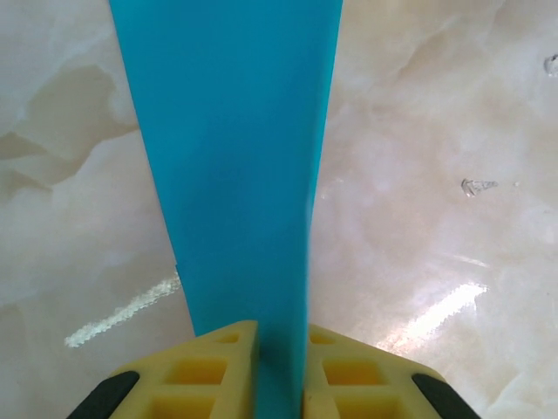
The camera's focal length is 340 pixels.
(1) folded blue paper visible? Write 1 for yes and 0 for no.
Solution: 1
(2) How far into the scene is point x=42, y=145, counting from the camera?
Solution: 0.10 metres
